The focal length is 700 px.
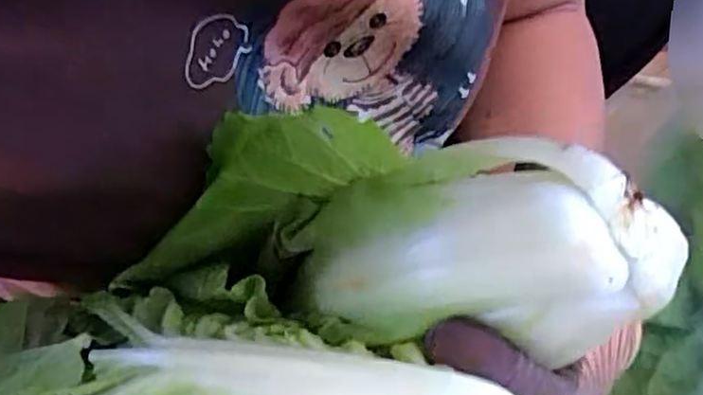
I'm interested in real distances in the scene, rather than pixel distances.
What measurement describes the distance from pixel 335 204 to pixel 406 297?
0.042 m

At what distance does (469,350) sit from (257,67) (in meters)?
0.131

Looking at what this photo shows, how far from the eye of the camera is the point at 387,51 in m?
0.287

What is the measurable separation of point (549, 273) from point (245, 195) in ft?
0.351

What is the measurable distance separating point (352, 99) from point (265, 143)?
7.5 centimetres

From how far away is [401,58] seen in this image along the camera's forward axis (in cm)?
29.5

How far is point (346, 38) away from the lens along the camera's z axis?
271mm

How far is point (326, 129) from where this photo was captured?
217mm

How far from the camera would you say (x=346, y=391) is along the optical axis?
17.6 centimetres

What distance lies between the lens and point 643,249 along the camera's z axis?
7.11 inches

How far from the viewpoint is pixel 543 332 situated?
0.615 ft

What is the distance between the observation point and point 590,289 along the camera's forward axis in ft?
0.584

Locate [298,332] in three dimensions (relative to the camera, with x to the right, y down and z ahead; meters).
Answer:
(-0.016, 0.040, 0.199)

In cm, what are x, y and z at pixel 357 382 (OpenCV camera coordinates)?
(0.1, 4.8, 17.7)

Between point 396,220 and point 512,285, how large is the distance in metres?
0.039

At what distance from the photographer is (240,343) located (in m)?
0.198

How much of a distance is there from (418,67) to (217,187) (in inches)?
4.42

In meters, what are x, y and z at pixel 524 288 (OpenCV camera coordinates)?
(0.045, 0.025, 0.187)
